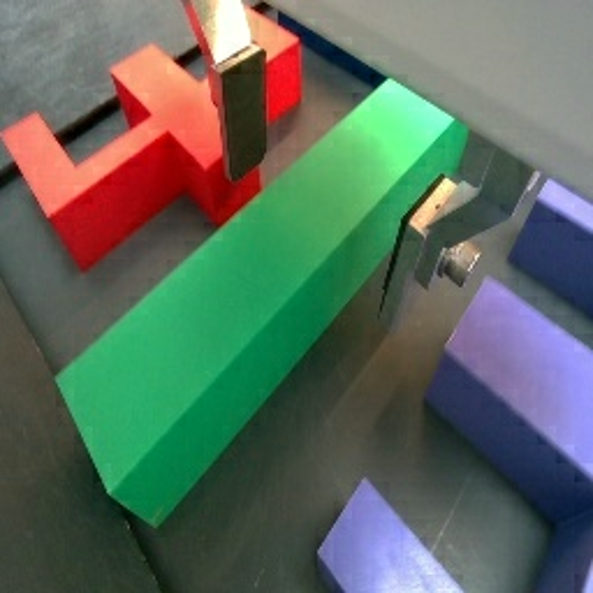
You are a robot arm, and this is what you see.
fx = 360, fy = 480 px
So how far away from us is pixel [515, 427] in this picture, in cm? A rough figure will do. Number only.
11
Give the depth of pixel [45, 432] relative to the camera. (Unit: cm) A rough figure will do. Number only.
13
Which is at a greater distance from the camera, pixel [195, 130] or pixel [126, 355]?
pixel [195, 130]
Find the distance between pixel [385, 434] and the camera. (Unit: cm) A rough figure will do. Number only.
14
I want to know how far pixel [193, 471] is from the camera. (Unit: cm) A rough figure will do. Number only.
13
